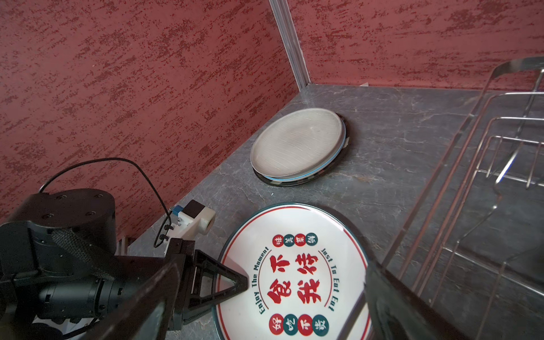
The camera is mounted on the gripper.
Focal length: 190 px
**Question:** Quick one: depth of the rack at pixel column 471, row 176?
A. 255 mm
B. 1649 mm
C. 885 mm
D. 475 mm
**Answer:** A. 255 mm

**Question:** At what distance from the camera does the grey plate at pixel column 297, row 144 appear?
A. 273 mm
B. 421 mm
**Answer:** B. 421 mm

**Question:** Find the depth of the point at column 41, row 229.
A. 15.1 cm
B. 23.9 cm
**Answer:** A. 15.1 cm

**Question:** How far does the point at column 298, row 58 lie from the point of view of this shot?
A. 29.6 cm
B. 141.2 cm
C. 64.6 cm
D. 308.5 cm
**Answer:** C. 64.6 cm

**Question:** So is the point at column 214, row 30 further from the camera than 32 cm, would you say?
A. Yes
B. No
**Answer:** A. Yes

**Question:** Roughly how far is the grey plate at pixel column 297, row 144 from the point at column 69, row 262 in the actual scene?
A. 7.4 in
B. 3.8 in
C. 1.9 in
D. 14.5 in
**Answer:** D. 14.5 in

